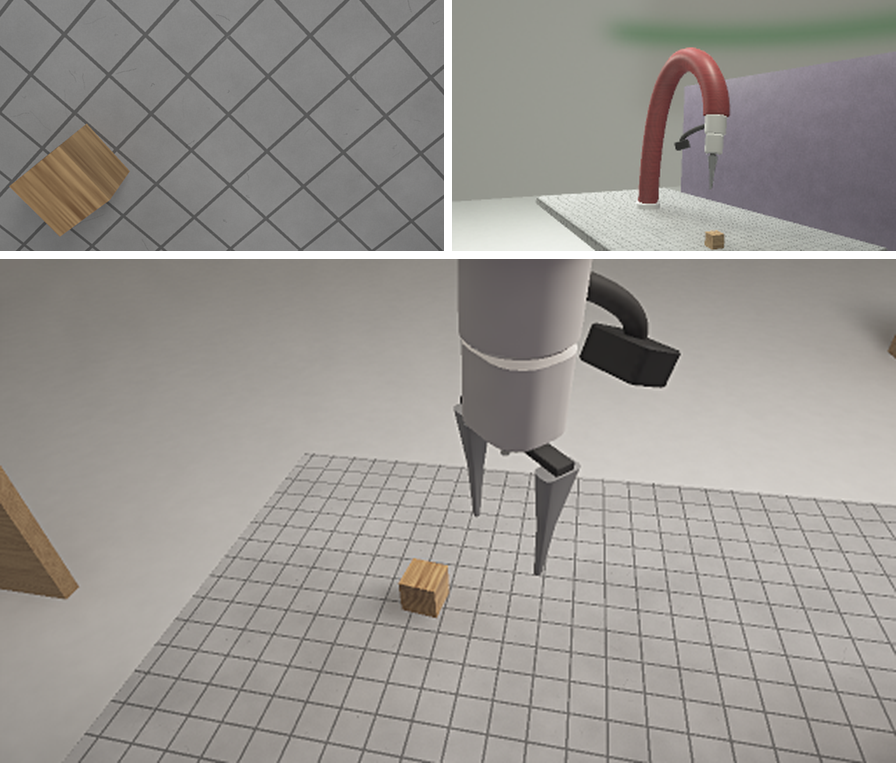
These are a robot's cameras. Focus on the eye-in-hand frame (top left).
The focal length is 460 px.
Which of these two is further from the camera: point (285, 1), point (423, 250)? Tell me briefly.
Of point (285, 1) and point (423, 250), the one with the larger depth is point (423, 250).
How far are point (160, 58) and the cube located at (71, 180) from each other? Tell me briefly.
As the crow flies, point (160, 58) to the cube located at (71, 180) is 7.3 centimeters.
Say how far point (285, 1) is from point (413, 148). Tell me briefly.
In the real scene, point (285, 1) and point (413, 148) are separated by 10.1 centimeters, point to point.
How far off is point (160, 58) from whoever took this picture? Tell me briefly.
The estimated depth of point (160, 58) from the camera is 23.4 centimeters.
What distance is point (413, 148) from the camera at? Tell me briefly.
In this image, the depth of point (413, 148) is roughly 23.6 centimeters.
